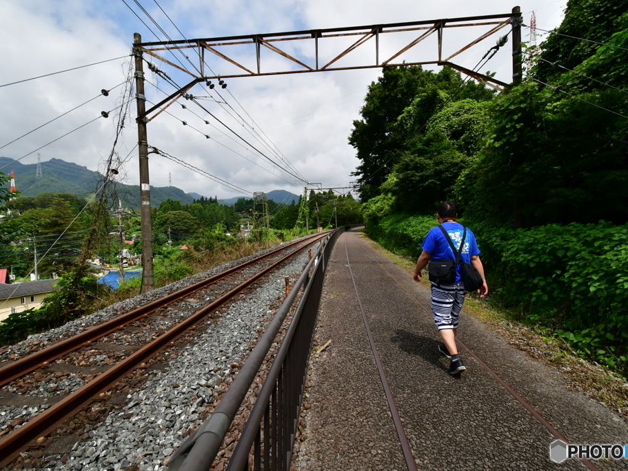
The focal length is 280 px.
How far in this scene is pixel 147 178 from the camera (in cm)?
878

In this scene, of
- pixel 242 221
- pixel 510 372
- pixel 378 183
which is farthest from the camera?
pixel 242 221

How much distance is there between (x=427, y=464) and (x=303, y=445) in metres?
0.94

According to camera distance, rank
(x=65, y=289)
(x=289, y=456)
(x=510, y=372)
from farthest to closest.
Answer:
1. (x=65, y=289)
2. (x=510, y=372)
3. (x=289, y=456)

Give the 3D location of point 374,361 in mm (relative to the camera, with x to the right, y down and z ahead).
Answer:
(754, 1562, 3510)

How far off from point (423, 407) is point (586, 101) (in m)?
5.78

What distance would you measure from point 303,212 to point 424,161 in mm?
34738

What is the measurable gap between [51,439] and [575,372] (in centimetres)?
540

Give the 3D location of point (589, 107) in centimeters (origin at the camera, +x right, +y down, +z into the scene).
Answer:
(475, -220, 484)

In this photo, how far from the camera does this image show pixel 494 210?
23.5ft

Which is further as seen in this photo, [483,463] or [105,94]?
[105,94]

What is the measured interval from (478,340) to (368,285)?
3.57m

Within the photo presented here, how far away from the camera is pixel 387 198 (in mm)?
22622

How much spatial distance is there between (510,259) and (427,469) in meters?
4.26

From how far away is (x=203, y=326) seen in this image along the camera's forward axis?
5.38 metres

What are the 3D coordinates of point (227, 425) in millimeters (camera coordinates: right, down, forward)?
(-266, 589, 887)

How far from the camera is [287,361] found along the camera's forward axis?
2041 millimetres

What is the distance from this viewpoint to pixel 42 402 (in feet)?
10.8

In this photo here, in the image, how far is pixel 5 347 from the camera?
180 inches

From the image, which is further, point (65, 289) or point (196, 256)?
point (196, 256)

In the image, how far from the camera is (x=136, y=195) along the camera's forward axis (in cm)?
1030

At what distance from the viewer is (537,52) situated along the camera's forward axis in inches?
240

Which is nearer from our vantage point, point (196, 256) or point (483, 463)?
point (483, 463)
